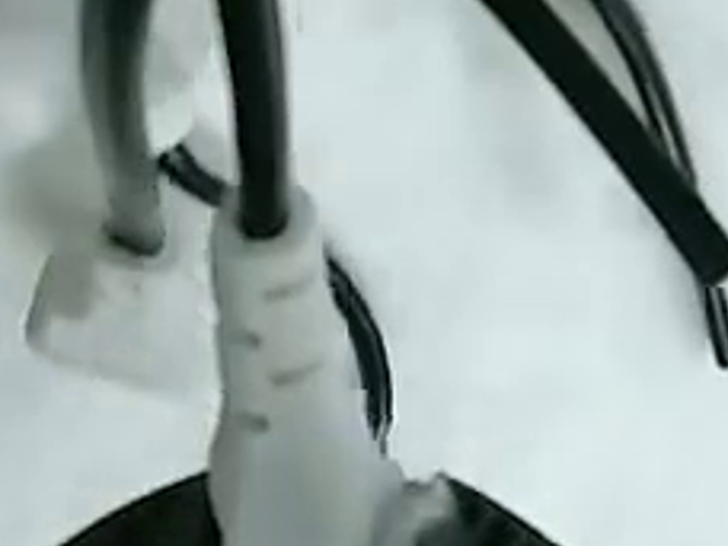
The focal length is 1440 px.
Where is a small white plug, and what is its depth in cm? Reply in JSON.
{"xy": [317, 512], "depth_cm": 12.2}
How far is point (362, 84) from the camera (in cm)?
16.3
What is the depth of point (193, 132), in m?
0.168
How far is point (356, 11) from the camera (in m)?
0.158
